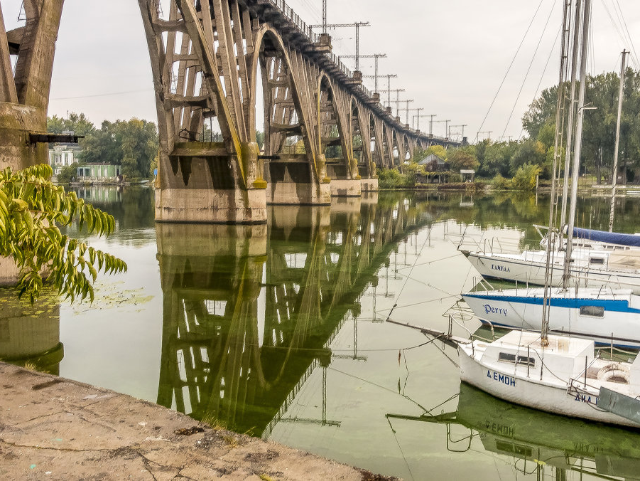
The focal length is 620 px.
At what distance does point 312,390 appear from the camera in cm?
1294

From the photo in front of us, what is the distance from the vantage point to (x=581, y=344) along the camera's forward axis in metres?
12.4

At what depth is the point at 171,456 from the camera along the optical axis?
7.80 m

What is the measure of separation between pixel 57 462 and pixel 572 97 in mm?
13022

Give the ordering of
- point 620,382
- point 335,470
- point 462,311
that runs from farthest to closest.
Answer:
point 462,311 > point 620,382 > point 335,470

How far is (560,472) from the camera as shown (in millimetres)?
9644

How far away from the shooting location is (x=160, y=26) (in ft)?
129

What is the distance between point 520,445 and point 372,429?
2.56m

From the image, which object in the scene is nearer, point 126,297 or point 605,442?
point 605,442

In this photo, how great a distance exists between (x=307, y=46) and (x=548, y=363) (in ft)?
178

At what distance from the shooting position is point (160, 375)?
13625 mm

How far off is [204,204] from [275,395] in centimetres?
3116

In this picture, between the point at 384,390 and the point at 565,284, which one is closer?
the point at 384,390

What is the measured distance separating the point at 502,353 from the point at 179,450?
7018 millimetres

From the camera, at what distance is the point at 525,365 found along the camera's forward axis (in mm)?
12069

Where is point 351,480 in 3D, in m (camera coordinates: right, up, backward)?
(0.37, -2.83, -7.33)

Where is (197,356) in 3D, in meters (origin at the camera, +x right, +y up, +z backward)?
(-2.90, -2.77, -15.03)

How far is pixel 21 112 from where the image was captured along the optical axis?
21415mm

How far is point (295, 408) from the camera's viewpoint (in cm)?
1197

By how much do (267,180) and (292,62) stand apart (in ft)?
42.7

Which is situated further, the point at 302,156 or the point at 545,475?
the point at 302,156

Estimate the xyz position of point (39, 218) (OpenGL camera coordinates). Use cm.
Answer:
(-369, 29, -846)

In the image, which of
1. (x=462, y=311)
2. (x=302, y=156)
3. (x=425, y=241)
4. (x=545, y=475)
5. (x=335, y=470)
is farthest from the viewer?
(x=302, y=156)
